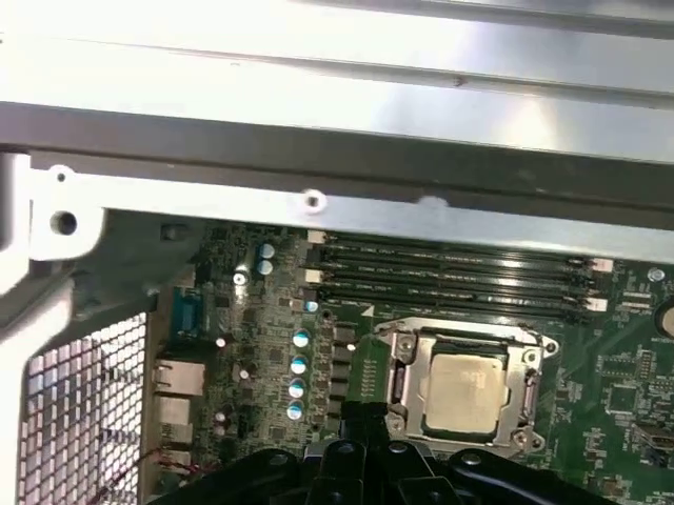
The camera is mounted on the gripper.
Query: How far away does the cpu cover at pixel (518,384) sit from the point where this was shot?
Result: The camera is 22.7 cm from the cpu cover at pixel (518,384).
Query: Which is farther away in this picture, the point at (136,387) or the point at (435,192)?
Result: That's the point at (136,387).
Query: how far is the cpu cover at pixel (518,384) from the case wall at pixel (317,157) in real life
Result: 20.1 cm or so.
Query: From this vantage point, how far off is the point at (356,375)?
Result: Roughly 23.6 cm from the viewpoint.
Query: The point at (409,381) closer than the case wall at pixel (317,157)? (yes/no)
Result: no
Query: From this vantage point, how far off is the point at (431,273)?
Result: 22.9 cm from the camera.
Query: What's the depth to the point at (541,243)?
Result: 8.1 cm, roughly.
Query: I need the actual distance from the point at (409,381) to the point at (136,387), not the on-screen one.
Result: ~13.8 cm
